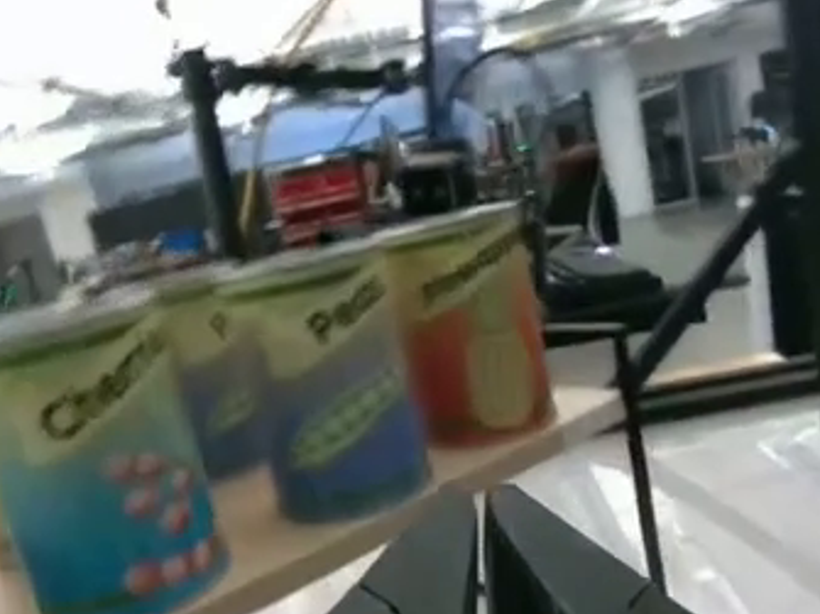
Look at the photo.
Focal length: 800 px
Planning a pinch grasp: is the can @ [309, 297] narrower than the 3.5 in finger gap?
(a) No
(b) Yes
b

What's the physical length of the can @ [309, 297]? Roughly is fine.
4 in.

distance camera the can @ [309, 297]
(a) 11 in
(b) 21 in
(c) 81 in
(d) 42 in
a

